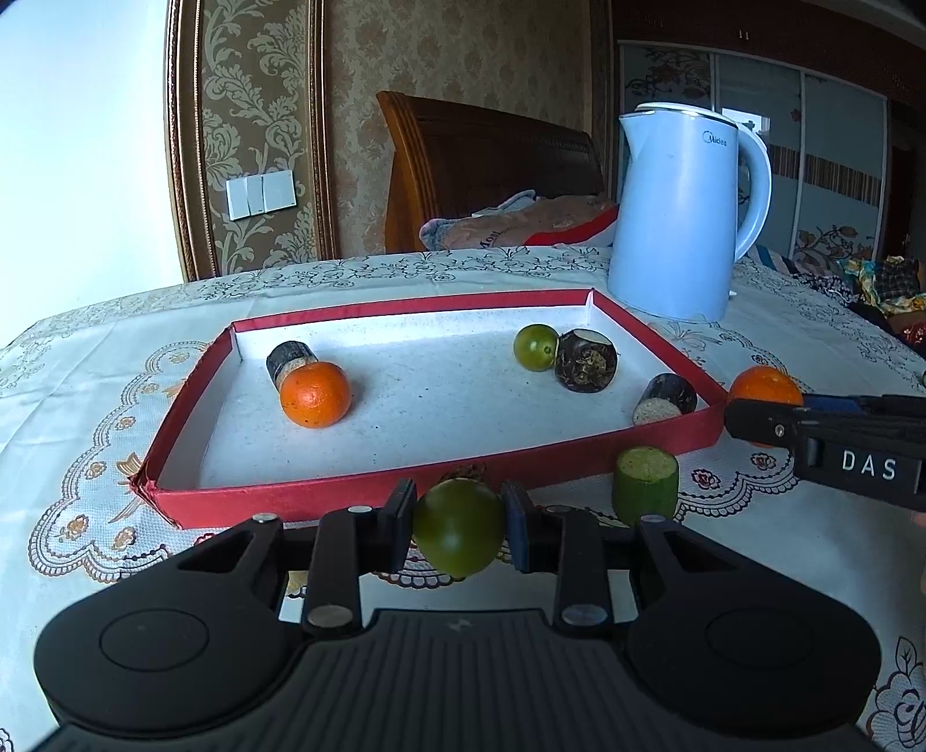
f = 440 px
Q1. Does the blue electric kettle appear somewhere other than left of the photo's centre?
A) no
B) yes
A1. B) yes

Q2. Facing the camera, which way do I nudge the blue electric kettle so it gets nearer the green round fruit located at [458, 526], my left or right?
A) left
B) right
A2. B) right

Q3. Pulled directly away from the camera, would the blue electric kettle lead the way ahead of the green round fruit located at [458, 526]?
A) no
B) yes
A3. B) yes

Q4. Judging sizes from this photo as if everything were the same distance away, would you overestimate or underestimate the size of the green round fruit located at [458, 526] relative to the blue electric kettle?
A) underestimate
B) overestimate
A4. B) overestimate

